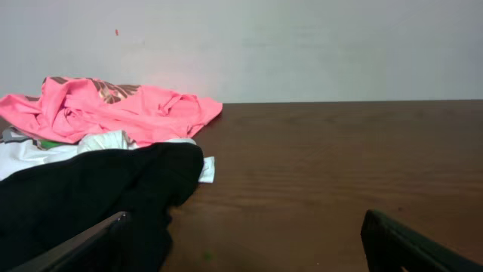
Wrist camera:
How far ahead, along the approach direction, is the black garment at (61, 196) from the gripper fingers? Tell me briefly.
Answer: It's 13.5 cm.
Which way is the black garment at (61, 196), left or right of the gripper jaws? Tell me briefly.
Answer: Going by the photo, left.
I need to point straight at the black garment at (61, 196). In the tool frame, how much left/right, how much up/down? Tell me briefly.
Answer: You'd move 19.5 cm to the left and 10.0 cm down.
